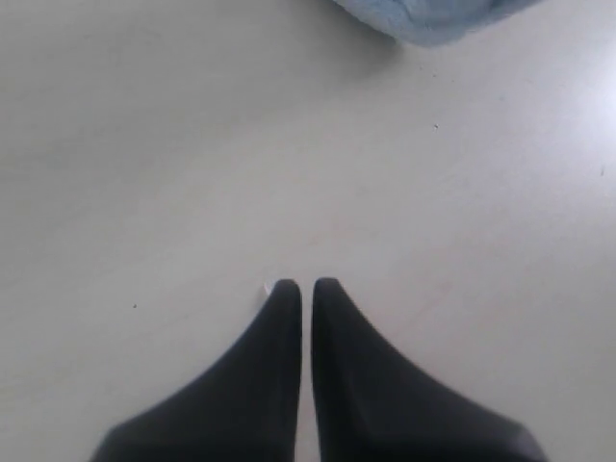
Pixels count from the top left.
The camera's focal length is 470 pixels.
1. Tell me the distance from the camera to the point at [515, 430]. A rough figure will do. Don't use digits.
Six centimetres.
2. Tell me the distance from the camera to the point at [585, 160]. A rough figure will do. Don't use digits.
Thirty-nine centimetres.
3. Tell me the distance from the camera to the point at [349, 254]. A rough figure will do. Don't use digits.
Thirty-one centimetres.
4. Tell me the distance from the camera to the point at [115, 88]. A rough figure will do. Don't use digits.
Thirty-one centimetres.
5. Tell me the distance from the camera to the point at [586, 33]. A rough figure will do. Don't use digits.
Forty-six centimetres.
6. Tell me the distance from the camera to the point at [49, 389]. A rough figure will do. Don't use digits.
Twenty-four centimetres.
